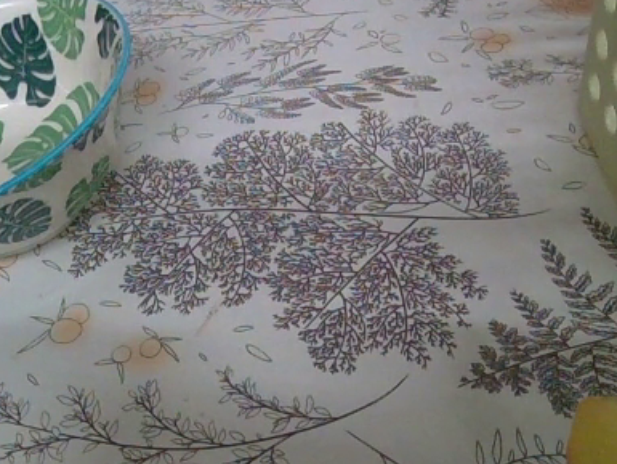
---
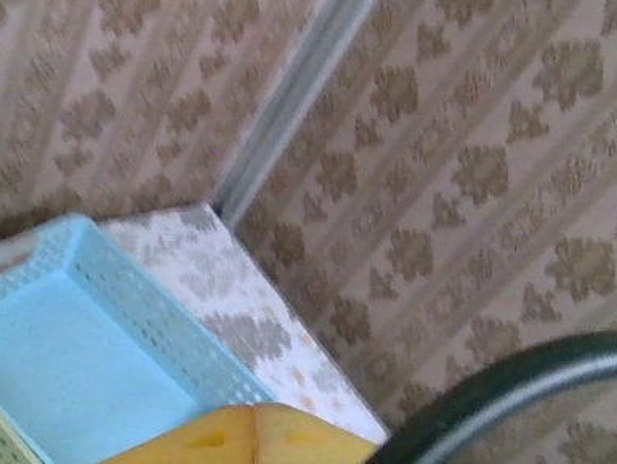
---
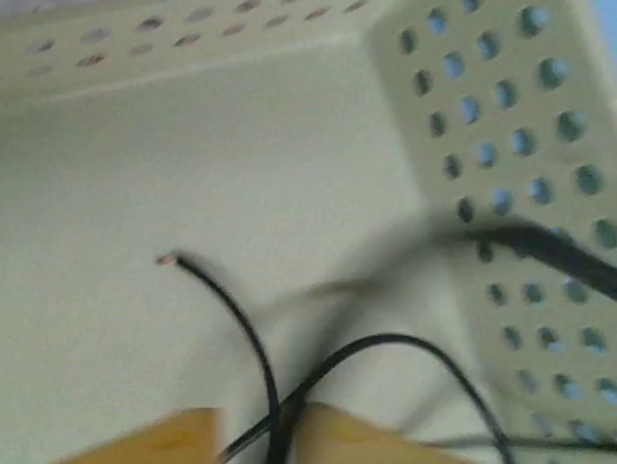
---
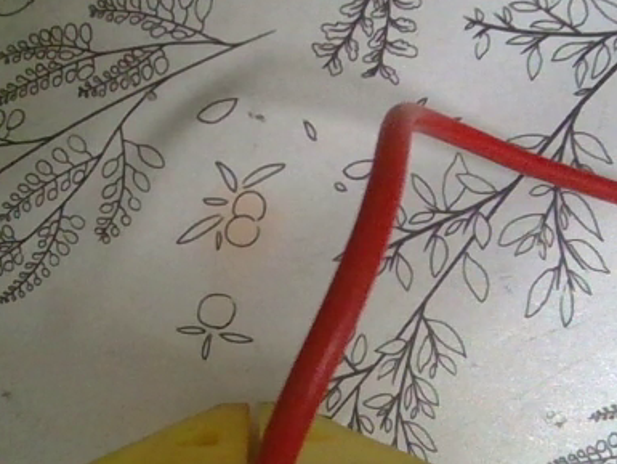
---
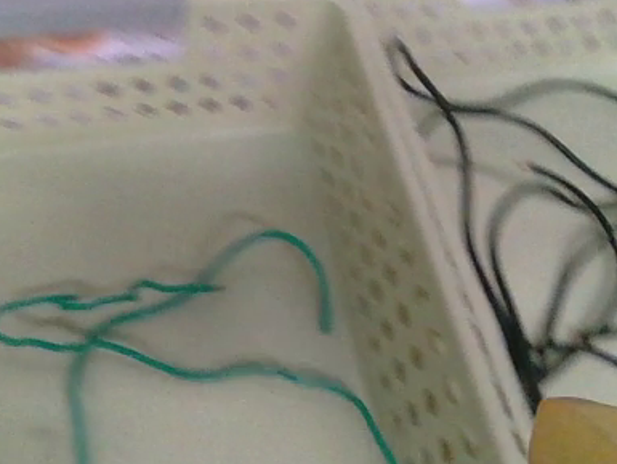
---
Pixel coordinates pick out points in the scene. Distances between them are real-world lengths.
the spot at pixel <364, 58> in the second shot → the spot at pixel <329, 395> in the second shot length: 0.412 m
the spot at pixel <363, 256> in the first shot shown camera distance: 0.198 m
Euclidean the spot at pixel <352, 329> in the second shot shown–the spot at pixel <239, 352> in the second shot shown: 0.182 m
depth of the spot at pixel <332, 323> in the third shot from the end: 0.210 m
